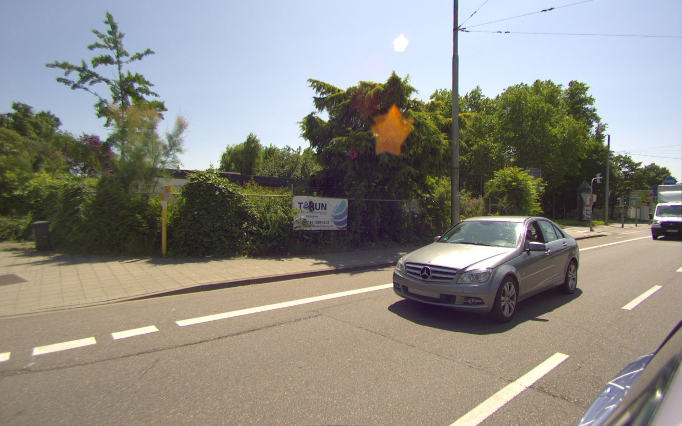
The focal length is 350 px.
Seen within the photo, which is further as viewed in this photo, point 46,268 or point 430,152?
point 430,152

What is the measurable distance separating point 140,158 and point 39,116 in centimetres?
3286

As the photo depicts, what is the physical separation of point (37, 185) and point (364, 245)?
15.4 metres

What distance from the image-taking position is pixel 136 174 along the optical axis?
10.6 meters

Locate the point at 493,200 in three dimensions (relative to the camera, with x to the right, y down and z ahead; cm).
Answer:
(959, -49, 2148)

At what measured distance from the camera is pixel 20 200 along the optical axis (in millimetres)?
16483

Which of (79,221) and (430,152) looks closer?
(79,221)

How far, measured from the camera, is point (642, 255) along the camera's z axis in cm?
1248

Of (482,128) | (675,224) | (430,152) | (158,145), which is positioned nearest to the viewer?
(158,145)

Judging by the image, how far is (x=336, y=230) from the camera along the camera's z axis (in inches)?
480

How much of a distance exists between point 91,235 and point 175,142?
144 inches

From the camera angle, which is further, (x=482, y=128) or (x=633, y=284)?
(x=482, y=128)

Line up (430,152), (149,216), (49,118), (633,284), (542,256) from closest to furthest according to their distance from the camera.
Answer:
(542,256) → (633,284) → (149,216) → (430,152) → (49,118)

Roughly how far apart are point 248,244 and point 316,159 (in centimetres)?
448

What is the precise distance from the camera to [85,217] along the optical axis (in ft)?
36.3

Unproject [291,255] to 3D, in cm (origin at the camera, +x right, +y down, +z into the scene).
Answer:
(-134, 131, 1044)

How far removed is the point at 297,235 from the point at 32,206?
14086mm

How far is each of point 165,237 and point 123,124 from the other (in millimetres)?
3854

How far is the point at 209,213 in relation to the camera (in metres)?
10.0

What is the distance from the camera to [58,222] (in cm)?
1156

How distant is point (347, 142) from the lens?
39.7 ft

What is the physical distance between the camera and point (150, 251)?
997cm

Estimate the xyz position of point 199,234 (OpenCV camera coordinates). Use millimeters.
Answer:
(-3915, 709, 10045)
